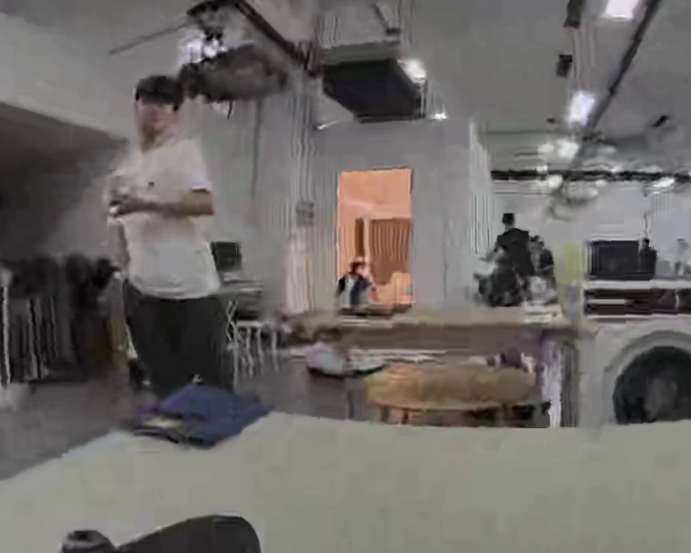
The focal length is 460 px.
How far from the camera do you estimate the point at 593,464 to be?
632 millimetres

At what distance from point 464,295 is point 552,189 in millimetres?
2943

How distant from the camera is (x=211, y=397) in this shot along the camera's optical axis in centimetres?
103.3

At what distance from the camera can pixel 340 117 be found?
6.920 meters

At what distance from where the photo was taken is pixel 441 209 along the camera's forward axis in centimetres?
624.2

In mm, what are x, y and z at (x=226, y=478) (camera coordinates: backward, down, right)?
(-699, 315, -209)

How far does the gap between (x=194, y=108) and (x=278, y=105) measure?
1.243m

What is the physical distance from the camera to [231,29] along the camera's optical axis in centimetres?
522.7

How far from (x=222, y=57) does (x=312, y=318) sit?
4.721 metres

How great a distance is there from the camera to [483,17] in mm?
6594

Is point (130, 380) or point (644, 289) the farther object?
point (130, 380)

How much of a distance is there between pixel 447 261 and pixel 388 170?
5.153 ft

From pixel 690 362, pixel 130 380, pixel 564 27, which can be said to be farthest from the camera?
pixel 564 27

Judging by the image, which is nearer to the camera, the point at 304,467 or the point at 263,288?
the point at 304,467

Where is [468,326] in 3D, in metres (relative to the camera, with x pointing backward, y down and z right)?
(-1.463, 0.164, 0.401)

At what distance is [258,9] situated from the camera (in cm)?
395.0

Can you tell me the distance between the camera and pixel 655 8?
3318mm

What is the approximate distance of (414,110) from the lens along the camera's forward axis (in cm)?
626.0

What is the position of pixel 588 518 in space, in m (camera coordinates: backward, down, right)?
(-0.472, 0.316, 0.291)

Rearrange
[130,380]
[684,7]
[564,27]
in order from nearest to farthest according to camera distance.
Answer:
[130,380]
[684,7]
[564,27]

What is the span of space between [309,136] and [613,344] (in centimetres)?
601.2

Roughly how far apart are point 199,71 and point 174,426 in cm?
552.6

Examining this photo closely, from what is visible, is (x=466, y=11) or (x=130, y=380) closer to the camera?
(x=130, y=380)
